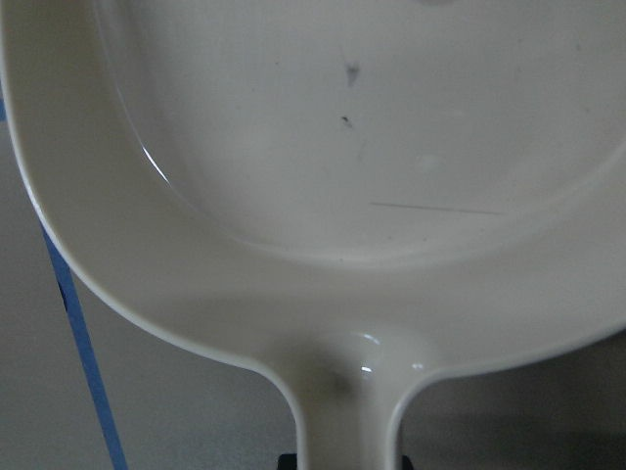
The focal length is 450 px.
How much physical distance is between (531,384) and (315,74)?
0.15m

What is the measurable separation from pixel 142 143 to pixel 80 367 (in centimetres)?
13.9

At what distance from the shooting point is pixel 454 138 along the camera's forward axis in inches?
6.48

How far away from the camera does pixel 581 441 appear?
0.601ft

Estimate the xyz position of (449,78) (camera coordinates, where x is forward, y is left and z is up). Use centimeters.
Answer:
(16.1, -4.8, 5.6)

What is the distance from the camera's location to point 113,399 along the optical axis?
0.822 ft

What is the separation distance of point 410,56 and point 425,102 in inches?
0.67

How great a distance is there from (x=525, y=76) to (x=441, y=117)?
30 millimetres

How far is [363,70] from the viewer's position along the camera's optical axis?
0.547 ft

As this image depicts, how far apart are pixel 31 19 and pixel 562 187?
0.20m

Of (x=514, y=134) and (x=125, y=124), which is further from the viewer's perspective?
(x=125, y=124)

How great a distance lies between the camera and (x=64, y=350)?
252 mm

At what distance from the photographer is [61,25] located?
17.6cm

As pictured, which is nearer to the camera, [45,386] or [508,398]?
[508,398]

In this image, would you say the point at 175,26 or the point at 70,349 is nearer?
the point at 175,26

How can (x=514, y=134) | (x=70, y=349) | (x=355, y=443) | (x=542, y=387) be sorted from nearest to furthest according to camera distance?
(x=355, y=443)
(x=514, y=134)
(x=542, y=387)
(x=70, y=349)

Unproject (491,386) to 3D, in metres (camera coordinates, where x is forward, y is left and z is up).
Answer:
(0.188, -0.074, -0.061)

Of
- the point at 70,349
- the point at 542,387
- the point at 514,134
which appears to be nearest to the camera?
the point at 514,134

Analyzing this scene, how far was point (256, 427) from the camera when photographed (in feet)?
0.75

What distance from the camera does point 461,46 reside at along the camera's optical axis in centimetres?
15.8

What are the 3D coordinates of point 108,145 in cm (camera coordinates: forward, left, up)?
(18.3, 8.3, 3.7)

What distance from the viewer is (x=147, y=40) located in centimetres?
18.5

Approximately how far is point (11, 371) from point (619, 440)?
1.025 feet
